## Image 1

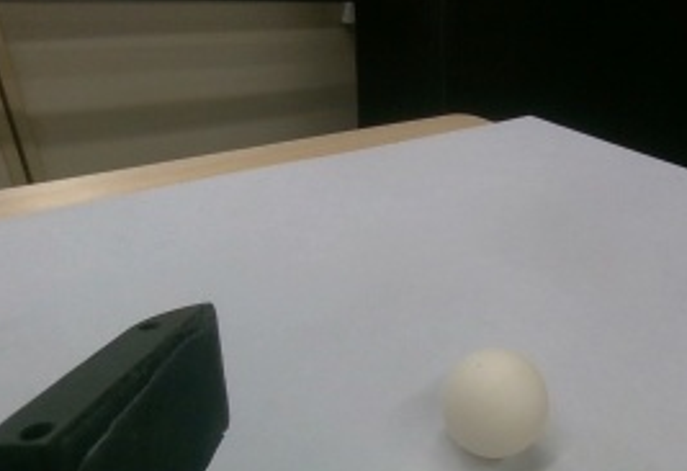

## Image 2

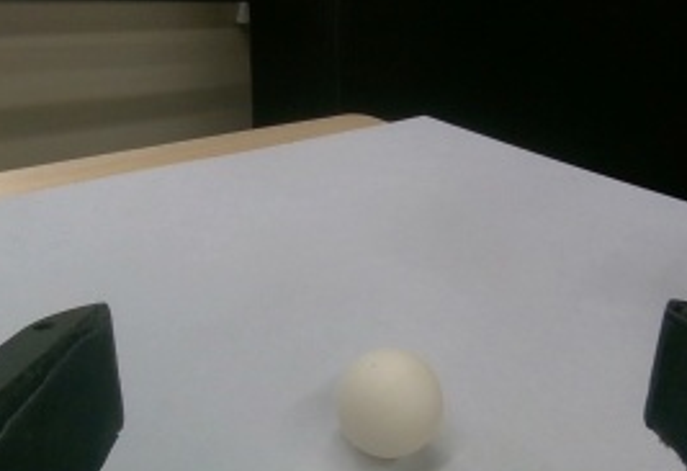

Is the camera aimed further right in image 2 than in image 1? yes
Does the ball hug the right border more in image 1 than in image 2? yes
